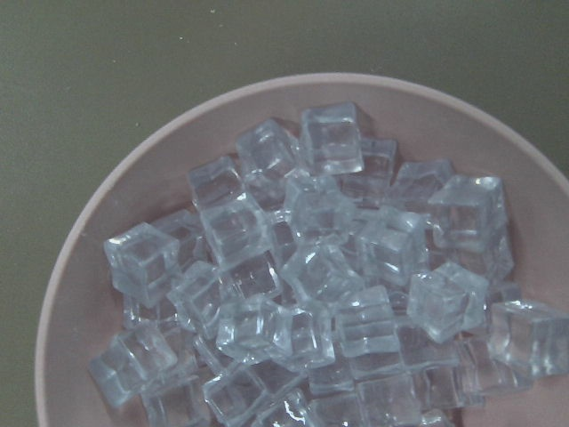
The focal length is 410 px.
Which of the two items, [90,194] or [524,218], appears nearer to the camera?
[524,218]

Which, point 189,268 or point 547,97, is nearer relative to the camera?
point 189,268

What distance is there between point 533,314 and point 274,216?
107 millimetres

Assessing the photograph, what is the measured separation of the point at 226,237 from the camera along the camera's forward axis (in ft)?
0.558

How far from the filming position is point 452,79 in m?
0.241

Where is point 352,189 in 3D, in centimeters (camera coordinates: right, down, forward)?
(2.8, -1.1, 17.4)

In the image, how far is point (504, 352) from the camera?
16.3 cm

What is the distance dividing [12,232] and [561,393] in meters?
0.291

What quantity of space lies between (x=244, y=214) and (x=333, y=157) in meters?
0.044

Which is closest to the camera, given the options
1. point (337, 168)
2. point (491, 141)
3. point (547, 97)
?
point (491, 141)

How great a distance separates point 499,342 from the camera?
0.539ft

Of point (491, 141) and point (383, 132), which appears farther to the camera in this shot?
point (383, 132)

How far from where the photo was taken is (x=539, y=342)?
0.152 meters

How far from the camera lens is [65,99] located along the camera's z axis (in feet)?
0.831

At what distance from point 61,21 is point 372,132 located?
214 millimetres

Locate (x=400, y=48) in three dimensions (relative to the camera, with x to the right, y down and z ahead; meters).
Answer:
(0.068, -0.099, 0.244)

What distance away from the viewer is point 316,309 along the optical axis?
17.3 cm

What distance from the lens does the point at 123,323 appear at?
179 millimetres

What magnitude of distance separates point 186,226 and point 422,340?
0.111 metres

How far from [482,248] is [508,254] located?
0.025m

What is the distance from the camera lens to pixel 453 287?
0.165m

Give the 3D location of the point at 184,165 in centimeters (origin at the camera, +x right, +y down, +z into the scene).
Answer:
(-4.0, -2.1, 16.7)

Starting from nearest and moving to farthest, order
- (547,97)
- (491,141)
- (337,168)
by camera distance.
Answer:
(491,141)
(337,168)
(547,97)
